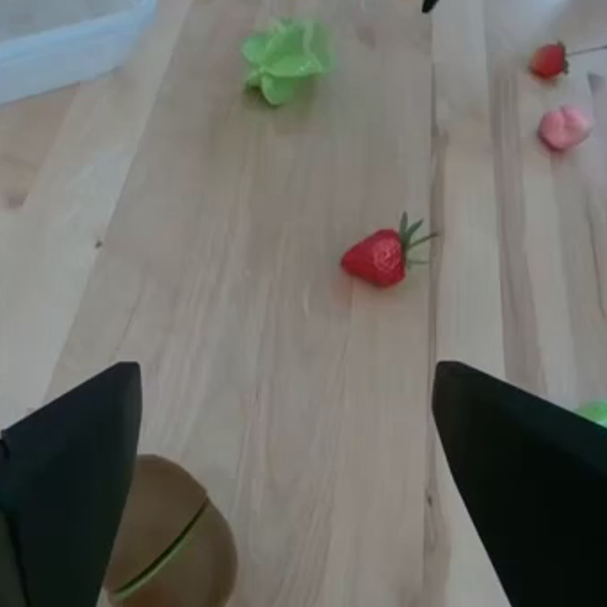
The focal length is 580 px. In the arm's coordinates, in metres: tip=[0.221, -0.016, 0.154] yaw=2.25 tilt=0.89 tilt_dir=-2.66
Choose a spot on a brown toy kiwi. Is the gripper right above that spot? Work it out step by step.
Brown toy kiwi: at (171, 570)
Going straight down, the gripper lands at: (194, 504)
Error right in the picture ≈ -0.008 m
Error up in the picture ≈ -0.022 m
Picture right, in the arm's axes = (cos(yaw), sin(yaw)) = (cos(2.25), sin(2.25)) = (-0.628, 0.778)
Picture up, in the arm's axes = (-sin(yaw), cos(yaw)) = (-0.778, -0.628)
Move = error right * picture right + error up * picture up = -0.008 * (-0.628, 0.778) + (-0.022) * (-0.778, -0.628) = (0.022, 0.008) m
Goal = tip + move = (0.221, -0.016) + (0.022, 0.008) = (0.243, -0.008) m
Distance to move = sqrt(0.022^2 + 0.008^2) = 0.023 m
Lined up (within 0.02 m)? 0.023 >= 0.02, so no
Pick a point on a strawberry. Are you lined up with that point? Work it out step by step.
Strawberry: at (376, 260)
Going straight down, the gripper lands at: (194, 504)
Error right in the picture ≈ 0.097 m
Error up in the picture ≈ 0.133 m
Picture right, in the arm's axes = (cos(yaw), sin(yaw)) = (cos(2.25), sin(2.25)) = (-0.628, 0.778)
Picture up, in the arm's axes = (-sin(yaw), cos(yaw)) = (-0.778, -0.628)
Move = error right * picture right + error up * picture up = 0.097 * (-0.628, 0.778) + 0.133 * (-0.778, -0.628) = (-0.164, -0.008) m
Goal = tip + move = (0.221, -0.016) + (-0.164, -0.008) = (0.057, -0.024) m
Distance to move = sqrt((-0.164)^2 + (-0.008)^2) = 0.164 m
Lined up (within 0.02 m)? 0.164 >= 0.02, so no
